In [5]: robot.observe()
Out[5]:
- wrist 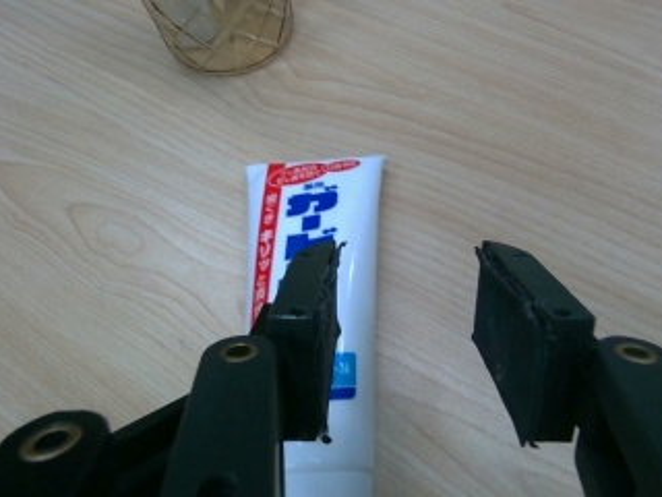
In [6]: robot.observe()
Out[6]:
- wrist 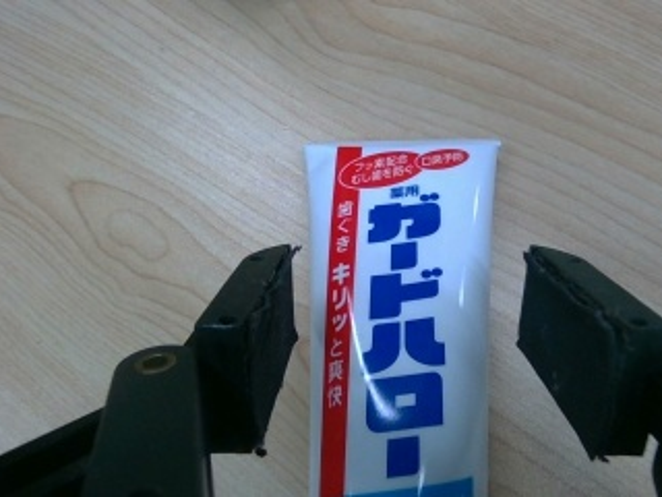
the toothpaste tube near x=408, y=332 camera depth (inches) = 4.3
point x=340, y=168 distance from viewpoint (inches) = 5.2
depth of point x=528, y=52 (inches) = 6.0
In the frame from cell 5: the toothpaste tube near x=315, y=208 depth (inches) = 6.9
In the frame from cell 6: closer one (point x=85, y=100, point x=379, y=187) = point x=379, y=187
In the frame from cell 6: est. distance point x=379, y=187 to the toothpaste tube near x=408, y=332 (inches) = 1.7
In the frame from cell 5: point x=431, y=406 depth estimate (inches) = 6.2
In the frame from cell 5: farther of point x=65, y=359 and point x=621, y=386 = point x=65, y=359
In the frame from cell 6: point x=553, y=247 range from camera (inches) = 5.3
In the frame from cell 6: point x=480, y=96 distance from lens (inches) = 5.9
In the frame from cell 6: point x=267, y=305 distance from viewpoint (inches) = 3.2
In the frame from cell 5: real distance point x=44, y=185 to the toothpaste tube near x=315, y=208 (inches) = 5.4
